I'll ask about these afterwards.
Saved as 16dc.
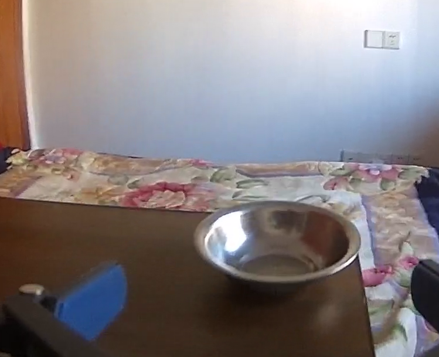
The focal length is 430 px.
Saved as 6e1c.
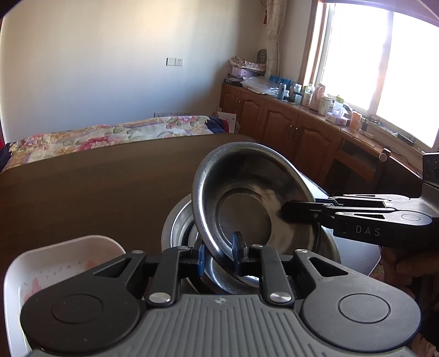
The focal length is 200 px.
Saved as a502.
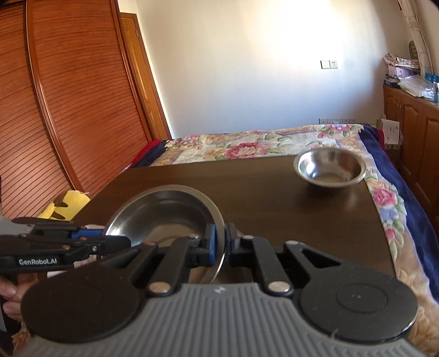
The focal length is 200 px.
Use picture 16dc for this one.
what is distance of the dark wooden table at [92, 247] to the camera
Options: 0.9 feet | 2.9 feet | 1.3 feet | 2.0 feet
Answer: 1.3 feet
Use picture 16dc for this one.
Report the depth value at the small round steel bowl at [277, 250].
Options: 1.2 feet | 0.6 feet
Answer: 1.2 feet
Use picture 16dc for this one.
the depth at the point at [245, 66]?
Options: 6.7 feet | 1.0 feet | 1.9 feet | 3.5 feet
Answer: 6.7 feet
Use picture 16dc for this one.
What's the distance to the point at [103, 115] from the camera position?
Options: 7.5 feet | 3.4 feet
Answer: 7.5 feet
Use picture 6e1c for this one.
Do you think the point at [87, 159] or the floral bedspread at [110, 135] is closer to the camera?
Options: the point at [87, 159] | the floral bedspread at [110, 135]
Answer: the point at [87, 159]
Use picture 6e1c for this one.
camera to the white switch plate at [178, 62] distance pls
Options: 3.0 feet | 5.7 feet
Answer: 5.7 feet
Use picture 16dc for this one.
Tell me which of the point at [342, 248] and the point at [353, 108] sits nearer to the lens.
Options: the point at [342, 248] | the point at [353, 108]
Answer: the point at [342, 248]
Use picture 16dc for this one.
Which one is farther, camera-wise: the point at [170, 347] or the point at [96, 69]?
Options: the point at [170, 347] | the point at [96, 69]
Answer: the point at [96, 69]
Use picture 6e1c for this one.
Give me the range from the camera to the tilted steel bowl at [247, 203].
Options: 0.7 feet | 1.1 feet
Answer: 0.7 feet
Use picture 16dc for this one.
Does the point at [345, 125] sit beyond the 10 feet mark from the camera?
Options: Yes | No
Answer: No
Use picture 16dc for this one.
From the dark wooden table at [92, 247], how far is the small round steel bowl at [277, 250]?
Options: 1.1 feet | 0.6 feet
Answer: 0.6 feet
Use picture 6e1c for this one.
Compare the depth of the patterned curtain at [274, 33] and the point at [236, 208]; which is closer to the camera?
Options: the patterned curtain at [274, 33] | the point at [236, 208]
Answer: the point at [236, 208]
